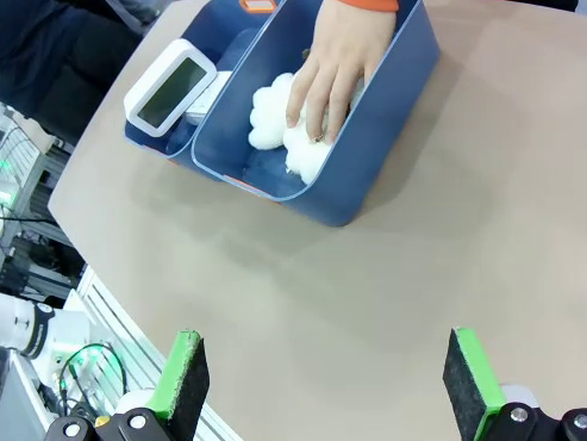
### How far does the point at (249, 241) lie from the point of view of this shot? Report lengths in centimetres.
52.2 centimetres.

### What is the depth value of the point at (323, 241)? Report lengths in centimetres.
46.2 centimetres.

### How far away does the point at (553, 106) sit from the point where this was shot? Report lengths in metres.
0.367 metres.

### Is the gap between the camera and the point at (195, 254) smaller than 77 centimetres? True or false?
True.

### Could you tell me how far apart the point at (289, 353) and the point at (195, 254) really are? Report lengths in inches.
8.1 inches.

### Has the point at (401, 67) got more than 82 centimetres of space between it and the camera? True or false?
False.

